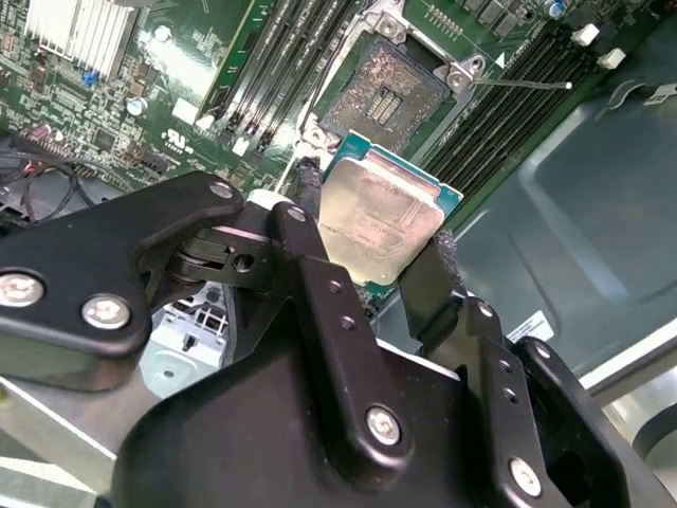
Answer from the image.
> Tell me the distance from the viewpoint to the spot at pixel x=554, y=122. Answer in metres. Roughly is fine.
0.24
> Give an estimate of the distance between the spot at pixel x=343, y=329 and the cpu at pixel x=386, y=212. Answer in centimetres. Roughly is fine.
7
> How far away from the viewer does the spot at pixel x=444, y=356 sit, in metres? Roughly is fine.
0.11
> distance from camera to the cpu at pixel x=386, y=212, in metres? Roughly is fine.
0.14
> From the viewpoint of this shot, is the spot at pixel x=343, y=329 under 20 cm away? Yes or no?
yes
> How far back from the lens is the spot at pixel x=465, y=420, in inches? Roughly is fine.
3
